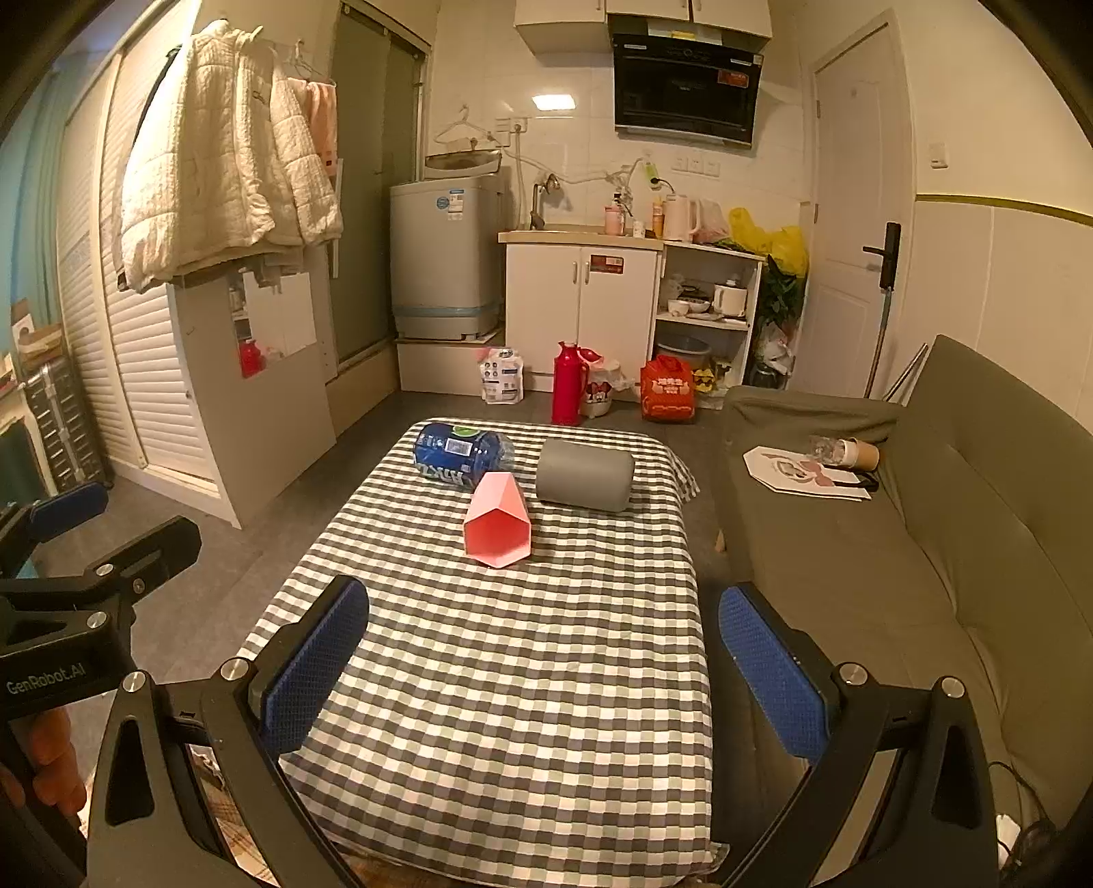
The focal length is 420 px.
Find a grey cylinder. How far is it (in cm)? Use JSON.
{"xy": [582, 476], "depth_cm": 45.0}
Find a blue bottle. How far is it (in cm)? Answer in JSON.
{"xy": [457, 454], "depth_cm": 47.8}
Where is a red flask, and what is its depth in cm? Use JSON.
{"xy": [571, 371], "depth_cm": 165.4}
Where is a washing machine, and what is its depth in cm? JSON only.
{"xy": [445, 220], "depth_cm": 163.5}
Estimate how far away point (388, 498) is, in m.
0.487
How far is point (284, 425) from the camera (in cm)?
129.3
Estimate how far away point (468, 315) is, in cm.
188.1
